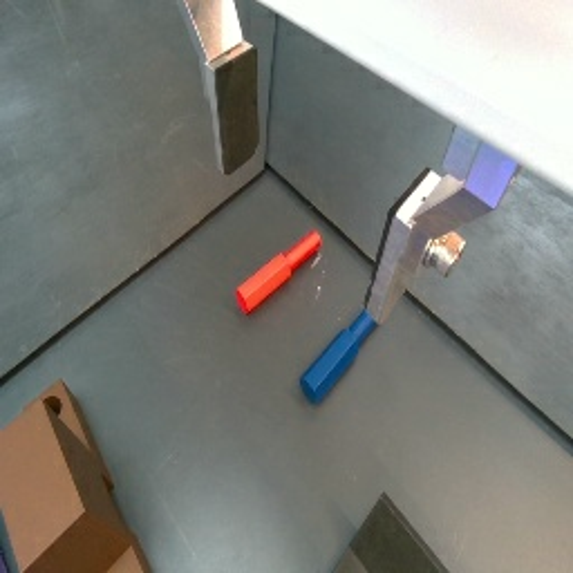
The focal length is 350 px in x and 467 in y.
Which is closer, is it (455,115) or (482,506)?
(455,115)

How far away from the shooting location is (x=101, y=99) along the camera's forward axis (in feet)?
1.093

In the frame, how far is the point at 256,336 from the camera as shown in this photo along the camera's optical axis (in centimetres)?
33.2

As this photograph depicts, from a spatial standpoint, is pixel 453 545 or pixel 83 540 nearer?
pixel 83 540

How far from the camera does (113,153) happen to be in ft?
1.117

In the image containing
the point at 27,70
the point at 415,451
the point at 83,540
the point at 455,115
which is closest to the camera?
the point at 455,115

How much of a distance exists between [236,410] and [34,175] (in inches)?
9.32

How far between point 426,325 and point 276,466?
0.574 feet

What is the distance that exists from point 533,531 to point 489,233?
0.586 ft

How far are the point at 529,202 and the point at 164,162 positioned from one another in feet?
1.121

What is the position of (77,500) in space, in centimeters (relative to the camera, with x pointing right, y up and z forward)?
(-10.0, -7.8, 17.1)

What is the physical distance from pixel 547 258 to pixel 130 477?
0.360 metres

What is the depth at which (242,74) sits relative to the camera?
154 millimetres

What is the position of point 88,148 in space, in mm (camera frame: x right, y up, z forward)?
(-181, 100, 329)

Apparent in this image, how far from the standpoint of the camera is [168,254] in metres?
0.378

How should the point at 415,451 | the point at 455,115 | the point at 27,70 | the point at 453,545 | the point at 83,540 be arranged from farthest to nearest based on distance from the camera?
the point at 27,70 > the point at 415,451 > the point at 453,545 > the point at 83,540 > the point at 455,115

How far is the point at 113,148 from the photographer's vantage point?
1.116 ft

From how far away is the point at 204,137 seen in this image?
0.389m

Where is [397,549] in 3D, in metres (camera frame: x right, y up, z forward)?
(0.076, -0.127, 0.226)

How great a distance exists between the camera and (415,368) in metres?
0.316

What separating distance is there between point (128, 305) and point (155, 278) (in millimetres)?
33

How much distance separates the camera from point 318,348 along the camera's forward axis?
1.070ft
